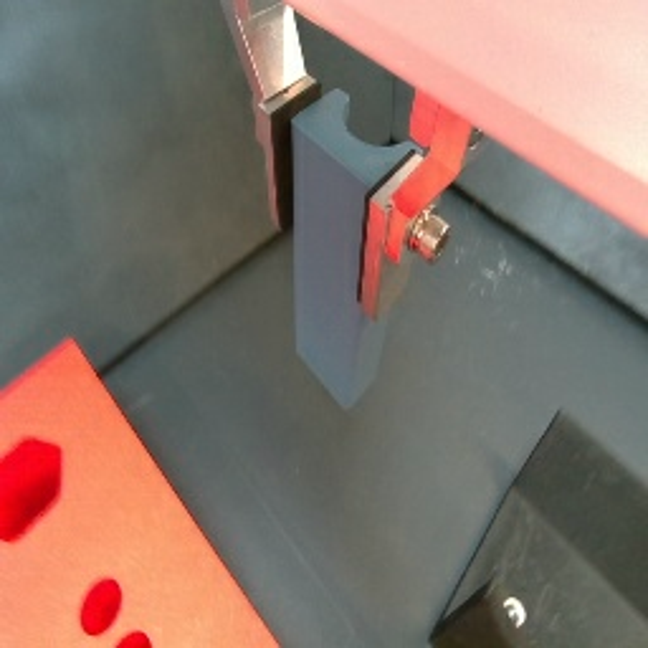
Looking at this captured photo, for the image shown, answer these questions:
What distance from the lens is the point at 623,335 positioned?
27.5 cm

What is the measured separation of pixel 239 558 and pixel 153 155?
193 mm

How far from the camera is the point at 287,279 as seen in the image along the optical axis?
0.960 ft

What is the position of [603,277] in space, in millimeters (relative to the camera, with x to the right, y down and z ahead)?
(207, -25, 282)

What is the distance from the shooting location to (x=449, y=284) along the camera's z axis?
294 millimetres

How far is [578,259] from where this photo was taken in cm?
28.9

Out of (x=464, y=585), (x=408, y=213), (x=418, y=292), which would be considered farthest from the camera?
(x=418, y=292)

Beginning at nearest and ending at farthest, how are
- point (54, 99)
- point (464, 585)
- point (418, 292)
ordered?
point (464, 585) → point (54, 99) → point (418, 292)

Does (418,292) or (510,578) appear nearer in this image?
(510,578)

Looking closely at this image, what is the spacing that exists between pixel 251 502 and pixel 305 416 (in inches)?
1.93

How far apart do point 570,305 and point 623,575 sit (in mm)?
146

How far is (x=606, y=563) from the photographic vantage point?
0.194 metres

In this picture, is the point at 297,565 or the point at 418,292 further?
the point at 418,292

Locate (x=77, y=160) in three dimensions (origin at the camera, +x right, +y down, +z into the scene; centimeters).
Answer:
(-14.3, -7.3, 23.4)

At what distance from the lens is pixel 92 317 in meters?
0.240

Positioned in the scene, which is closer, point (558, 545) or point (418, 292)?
point (558, 545)

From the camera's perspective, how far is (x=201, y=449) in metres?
0.229

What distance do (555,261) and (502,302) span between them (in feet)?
0.184

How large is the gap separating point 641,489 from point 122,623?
0.758 feet

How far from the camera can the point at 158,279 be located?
0.853 ft

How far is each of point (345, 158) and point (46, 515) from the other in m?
0.160

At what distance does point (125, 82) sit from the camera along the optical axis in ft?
0.806

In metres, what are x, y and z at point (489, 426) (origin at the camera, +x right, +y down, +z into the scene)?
(0.106, 0.047, 0.240)
